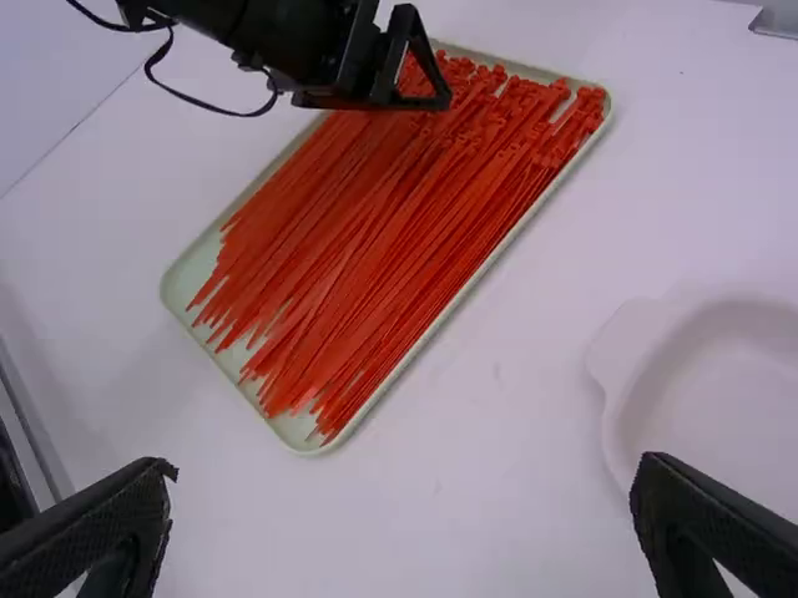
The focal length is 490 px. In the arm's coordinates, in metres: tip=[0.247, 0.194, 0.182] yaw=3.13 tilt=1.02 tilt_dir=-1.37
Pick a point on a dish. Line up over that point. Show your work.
Dish: at (698, 375)
Spot straight below the gripper: (531, 551)
Error right in the picture ≈ 0.108 m
Error up in the picture ≈ 0.089 m
Picture right, in the arm's axes = (cos(yaw), sin(yaw)) = (cos(3.13), sin(3.13)) = (-1.000, 0.012)
Picture up, in the arm's axes = (-sin(yaw), cos(yaw)) = (-0.012, -1.000)
Move = error right × picture right + error up × picture up = 0.108 × (-1.000, 0.012) + 0.089 × (-0.012, -1.000) = (-0.109, -0.088) m
New position = tip + move = (0.247, 0.194) + (-0.109, -0.088) = (0.138, 0.106) m
Distance to move = √((-0.109)² + (-0.088)²) = 0.140 m
Lined up before moving (within 0.02 m)? 0.140 ≥ 0.02, so no
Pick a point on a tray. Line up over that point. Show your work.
Tray: at (188, 267)
Spot straight below the gripper: (531, 551)
Error right in the picture ≈ -0.287 m
Error up in the picture ≈ 0.249 m
Picture right, in the arm's axes = (cos(yaw), sin(yaw)) = (cos(3.13), sin(3.13)) = (-1.000, 0.012)
Picture up, in the arm's axes = (-sin(yaw), cos(yaw)) = (-0.012, -1.000)
Move = error right × picture right + error up × picture up = -0.287 × (-1.000, 0.012) + 0.249 × (-0.012, -1.000) = (0.284, -0.252) m
New position = tip + move = (0.247, 0.194) + (0.284, -0.252) = (0.531, -0.058) m
Distance to move = √(0.284² + (-0.252)²) = 0.380 m
Lined up before moving (within 0.02 m)? 0.380 ≥ 0.02, so no
